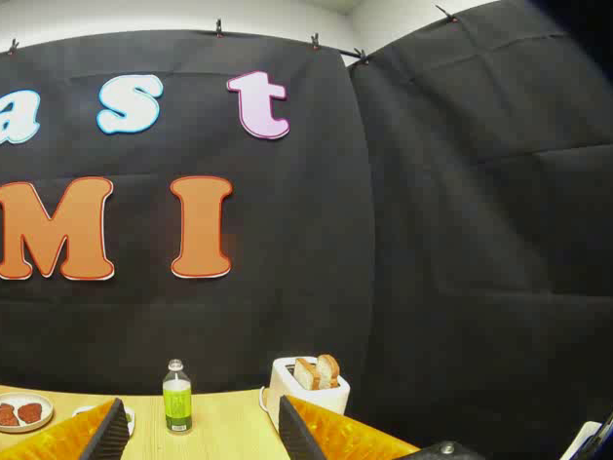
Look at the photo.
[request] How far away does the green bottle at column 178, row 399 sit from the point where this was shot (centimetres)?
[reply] 50.4 centimetres.
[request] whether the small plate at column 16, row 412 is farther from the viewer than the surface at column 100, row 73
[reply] No.
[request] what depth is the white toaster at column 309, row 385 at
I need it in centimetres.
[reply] 51.0 centimetres.
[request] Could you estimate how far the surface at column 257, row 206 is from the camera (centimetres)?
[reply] 85.4 centimetres.
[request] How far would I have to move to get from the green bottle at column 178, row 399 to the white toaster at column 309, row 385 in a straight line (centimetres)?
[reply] 27.0 centimetres.
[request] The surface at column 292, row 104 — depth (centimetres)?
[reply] 93.6 centimetres.
